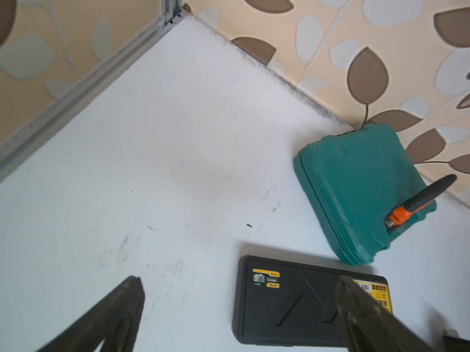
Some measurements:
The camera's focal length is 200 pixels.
Which vertical adjustment, up or down in the camera picture, aims the jaws straight at the black case at <288, 314>?
(A) up (B) down
B
Estimate the distance from the fingertips to the green case at <356, 172>.
(A) 261.5 cm (B) 30.6 cm (C) 128.0 cm (D) 62.6 cm
B
What direction, left or right, puts the gripper in line with the black case at <288, 314>?
(A) left (B) right
B
Along the approach direction, how far must the gripper still advance to reach the yellow label at <270, 273>?
(A) 43.4 cm (B) 22.0 cm (C) 11.2 cm
C
left or right of the gripper, the yellow label at <270, 273>?
(A) left (B) right
B
Would the gripper still be short of the black case at <288, 314> after advancing 4 cm in the direction it points?
(A) No (B) Yes
B
